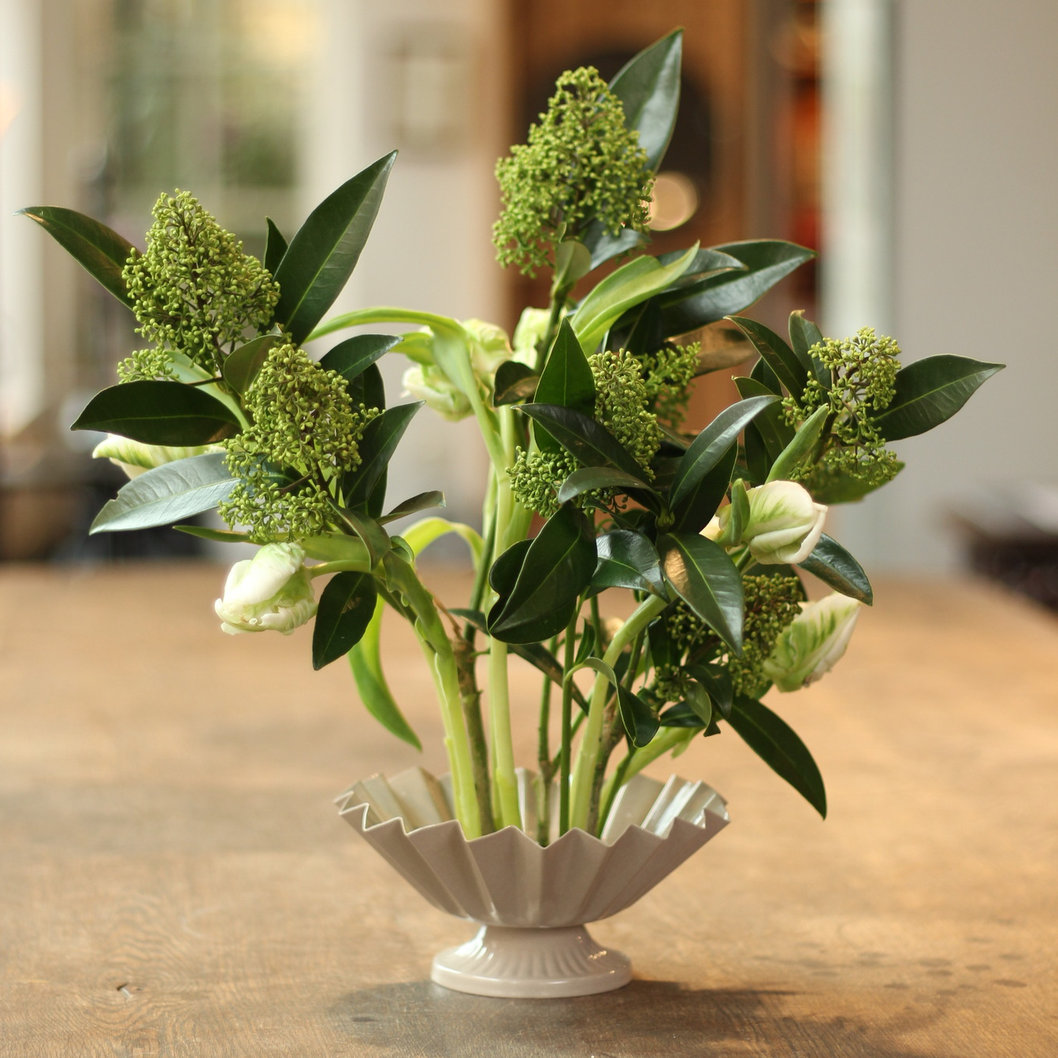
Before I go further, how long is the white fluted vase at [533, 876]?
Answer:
roughly 17.3 centimetres
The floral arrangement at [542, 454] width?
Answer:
roughly 38.5 centimetres
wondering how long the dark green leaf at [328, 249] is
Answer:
roughly 8.8 centimetres
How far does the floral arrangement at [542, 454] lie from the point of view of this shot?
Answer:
roughly 88.6 centimetres
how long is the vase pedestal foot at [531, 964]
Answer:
roughly 9.4 centimetres
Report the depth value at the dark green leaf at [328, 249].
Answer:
roughly 90.8 centimetres
